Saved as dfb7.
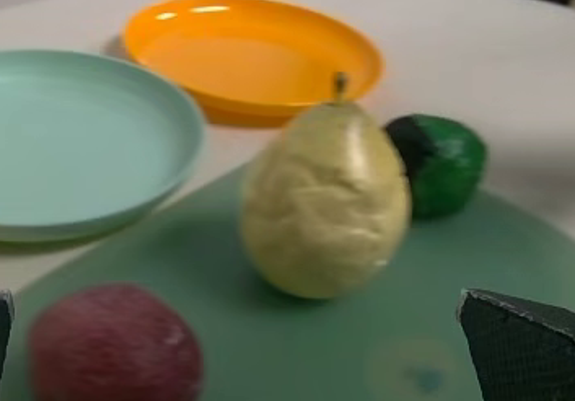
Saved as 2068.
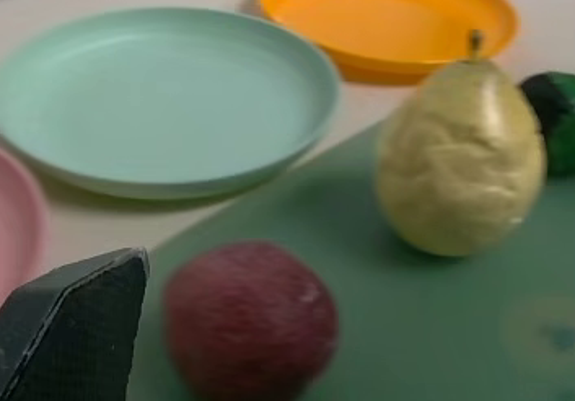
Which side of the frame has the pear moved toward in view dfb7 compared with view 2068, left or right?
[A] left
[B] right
[A] left
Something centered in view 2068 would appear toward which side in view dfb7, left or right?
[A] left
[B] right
[A] left
